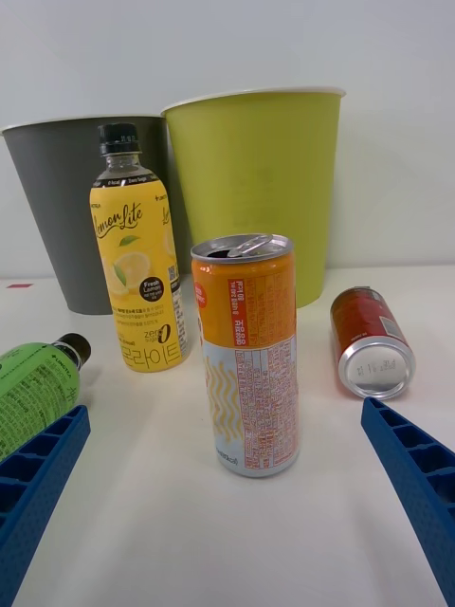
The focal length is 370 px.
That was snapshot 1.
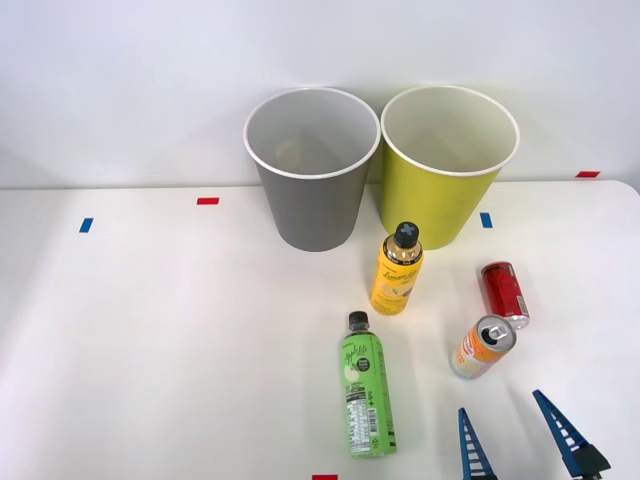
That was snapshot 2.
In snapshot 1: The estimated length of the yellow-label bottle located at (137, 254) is 0.205 m.
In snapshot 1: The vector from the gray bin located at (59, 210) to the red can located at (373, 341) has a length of 0.359 m.
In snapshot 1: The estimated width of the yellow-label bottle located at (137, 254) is 0.061 m.
